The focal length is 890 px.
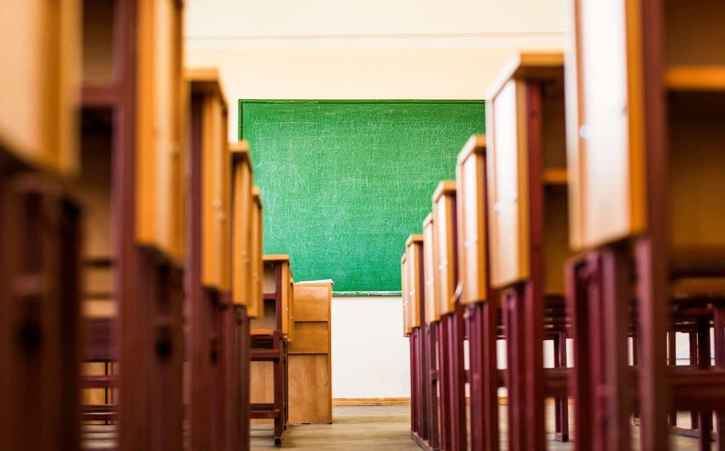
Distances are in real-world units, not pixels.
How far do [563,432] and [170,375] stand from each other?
9.12 ft

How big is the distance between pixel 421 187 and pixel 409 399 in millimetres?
1792

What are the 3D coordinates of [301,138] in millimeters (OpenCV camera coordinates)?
(-518, -736, 7570)

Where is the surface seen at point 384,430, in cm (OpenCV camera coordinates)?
(12, 114, 495)

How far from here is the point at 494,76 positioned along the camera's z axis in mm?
7586

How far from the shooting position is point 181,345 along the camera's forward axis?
210cm

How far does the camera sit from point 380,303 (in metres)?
7.56

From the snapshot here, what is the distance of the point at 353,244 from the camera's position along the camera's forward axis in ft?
24.6

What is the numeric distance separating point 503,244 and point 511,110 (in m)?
0.36

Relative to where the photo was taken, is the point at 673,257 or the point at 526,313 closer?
the point at 673,257

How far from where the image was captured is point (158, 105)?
5.57 feet

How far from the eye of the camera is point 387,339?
759 cm

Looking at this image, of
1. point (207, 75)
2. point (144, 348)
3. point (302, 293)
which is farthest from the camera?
point (302, 293)

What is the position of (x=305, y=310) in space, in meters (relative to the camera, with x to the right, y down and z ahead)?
(-0.37, 0.54, 5.73)

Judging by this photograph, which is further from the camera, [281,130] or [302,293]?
[281,130]

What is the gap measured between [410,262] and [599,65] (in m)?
3.05

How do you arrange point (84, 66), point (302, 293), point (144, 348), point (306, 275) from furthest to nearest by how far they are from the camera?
point (306, 275) → point (302, 293) → point (84, 66) → point (144, 348)

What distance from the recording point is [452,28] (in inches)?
300

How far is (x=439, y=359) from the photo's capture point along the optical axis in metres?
3.61

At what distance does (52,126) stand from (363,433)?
12.4 feet

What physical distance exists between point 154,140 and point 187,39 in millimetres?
6174

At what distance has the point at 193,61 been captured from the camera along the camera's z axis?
25.2 feet

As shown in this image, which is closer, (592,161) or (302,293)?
(592,161)
